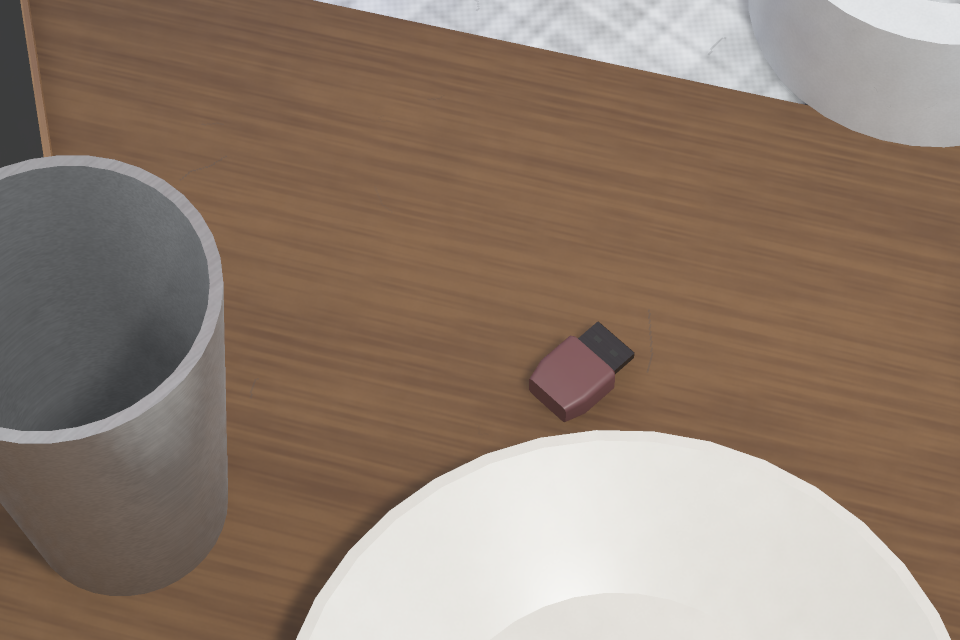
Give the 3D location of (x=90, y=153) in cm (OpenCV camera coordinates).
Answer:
(-11.4, -4.9, 62.0)

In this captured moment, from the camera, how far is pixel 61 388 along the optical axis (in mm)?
549

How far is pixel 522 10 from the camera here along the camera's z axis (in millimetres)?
648

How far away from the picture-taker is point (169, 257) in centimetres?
50.1

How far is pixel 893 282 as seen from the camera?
594 mm

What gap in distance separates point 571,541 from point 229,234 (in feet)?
0.456

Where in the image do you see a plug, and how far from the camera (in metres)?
(579, 372), 0.570 metres

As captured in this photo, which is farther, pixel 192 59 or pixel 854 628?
pixel 192 59

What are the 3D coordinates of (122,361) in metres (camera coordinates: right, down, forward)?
(-0.093, 0.011, 0.548)

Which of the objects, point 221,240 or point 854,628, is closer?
point 854,628

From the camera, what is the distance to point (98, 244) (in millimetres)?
509

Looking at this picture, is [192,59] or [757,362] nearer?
[757,362]

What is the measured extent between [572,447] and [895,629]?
0.092m

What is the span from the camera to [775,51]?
0.625 m

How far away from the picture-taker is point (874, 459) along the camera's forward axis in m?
0.566

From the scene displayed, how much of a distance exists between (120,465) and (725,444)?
0.176 m

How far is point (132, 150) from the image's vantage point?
2.035ft

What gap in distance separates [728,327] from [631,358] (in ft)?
0.102
